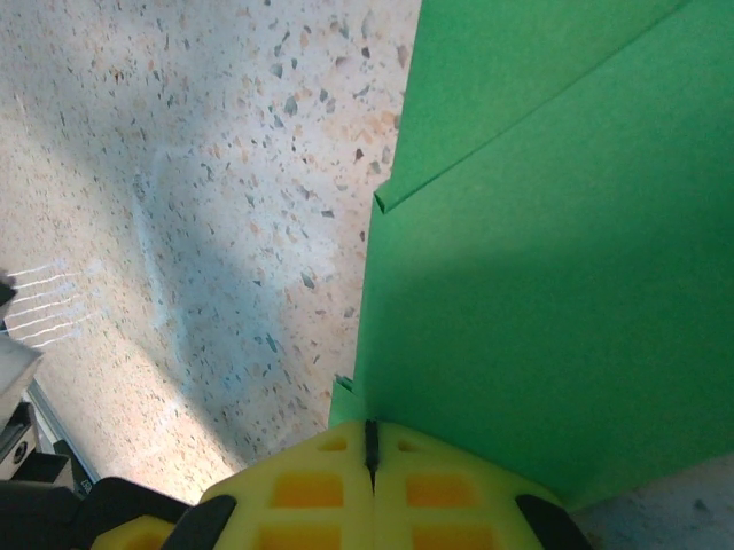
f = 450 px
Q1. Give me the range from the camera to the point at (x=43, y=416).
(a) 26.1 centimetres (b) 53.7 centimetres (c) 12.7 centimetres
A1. b

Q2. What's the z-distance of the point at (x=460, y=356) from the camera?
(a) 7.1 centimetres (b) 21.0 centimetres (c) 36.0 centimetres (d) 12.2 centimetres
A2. a

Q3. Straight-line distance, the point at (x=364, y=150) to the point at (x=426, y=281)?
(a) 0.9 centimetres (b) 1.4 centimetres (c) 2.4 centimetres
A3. c

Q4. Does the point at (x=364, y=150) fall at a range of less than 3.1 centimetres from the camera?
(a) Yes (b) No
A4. b

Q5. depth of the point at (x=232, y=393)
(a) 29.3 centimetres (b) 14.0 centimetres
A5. b

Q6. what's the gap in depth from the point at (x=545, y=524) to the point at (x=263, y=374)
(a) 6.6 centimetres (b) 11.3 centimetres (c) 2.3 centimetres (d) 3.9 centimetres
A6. a

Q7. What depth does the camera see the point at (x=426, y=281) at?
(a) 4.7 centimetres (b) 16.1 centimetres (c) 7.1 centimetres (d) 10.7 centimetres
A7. c

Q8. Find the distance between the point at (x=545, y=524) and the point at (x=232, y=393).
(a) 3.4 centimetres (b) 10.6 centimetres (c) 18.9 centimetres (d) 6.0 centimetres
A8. b

